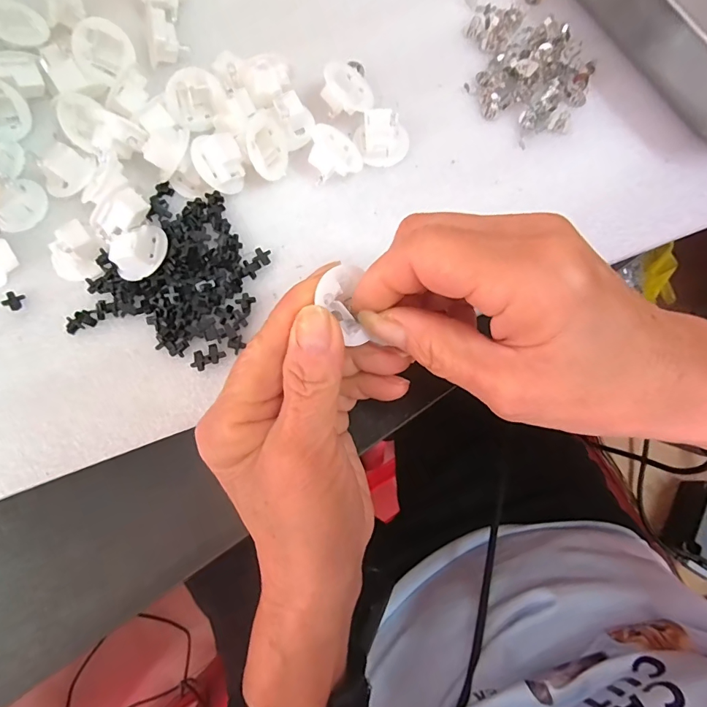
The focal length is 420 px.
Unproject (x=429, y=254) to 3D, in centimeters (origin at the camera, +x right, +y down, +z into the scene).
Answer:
(2.5, -3.2, 13.8)

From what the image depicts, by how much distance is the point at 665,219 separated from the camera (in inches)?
9.61

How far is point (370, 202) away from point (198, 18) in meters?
0.166

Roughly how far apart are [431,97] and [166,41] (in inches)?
6.29

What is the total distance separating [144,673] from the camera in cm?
90.6

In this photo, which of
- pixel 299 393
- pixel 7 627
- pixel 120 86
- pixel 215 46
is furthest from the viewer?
pixel 215 46

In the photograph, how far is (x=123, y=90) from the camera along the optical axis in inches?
9.36

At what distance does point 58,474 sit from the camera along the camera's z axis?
0.218 meters

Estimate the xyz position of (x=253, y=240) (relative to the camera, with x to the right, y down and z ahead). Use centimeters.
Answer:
(-5.6, -6.3, 23.8)

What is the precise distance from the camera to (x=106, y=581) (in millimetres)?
216

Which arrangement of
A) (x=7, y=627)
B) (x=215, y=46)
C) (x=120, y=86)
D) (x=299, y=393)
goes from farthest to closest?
(x=215, y=46), (x=120, y=86), (x=7, y=627), (x=299, y=393)

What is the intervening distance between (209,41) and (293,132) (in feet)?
0.285

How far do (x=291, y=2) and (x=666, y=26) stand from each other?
218 mm

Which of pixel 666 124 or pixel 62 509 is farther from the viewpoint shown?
pixel 666 124

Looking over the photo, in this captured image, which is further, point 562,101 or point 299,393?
point 562,101

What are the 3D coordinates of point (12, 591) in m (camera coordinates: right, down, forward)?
(-0.172, 0.120, 0.214)

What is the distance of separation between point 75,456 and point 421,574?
0.806 ft

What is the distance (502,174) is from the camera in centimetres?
25.0

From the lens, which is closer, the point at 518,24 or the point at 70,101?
the point at 70,101

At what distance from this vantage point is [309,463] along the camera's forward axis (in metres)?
0.153

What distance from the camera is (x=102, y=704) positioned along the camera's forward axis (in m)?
0.859

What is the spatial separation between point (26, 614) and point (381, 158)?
305 mm

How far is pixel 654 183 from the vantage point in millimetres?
248
